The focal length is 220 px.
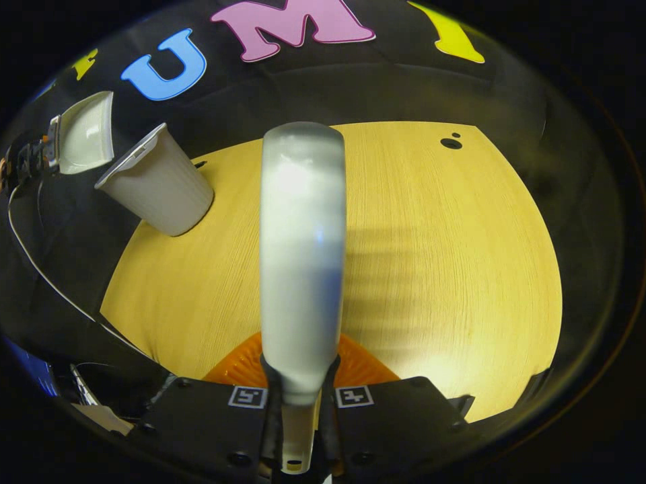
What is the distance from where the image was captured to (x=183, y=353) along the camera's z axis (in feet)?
0.845

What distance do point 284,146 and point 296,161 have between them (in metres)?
0.010

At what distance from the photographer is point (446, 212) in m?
0.306

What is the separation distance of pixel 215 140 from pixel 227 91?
0.228m

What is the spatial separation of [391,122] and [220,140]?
1.784 ft

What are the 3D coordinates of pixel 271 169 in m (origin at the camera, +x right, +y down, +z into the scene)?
(-0.021, -0.035, 0.086)

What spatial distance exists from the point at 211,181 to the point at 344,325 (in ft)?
1.754

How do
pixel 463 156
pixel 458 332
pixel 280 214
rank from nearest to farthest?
1. pixel 280 214
2. pixel 458 332
3. pixel 463 156

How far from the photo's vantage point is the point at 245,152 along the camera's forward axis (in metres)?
0.566

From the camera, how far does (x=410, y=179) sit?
14.24 inches

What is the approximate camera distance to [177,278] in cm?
35.2

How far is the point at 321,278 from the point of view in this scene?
0.285ft

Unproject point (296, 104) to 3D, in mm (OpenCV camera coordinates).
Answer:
(-55, -425, 471)

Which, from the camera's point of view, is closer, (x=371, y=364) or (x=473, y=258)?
(x=371, y=364)

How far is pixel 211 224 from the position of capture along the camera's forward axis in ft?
1.368

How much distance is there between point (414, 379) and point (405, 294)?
0.198 metres

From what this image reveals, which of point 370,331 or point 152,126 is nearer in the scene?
point 370,331

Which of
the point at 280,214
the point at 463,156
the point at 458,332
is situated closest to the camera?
the point at 280,214

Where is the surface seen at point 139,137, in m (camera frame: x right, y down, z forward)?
(-0.658, -0.462, 0.487)

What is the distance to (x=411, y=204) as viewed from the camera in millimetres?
330

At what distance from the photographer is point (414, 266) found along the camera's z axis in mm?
272

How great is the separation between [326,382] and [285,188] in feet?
0.319

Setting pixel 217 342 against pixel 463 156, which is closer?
pixel 217 342
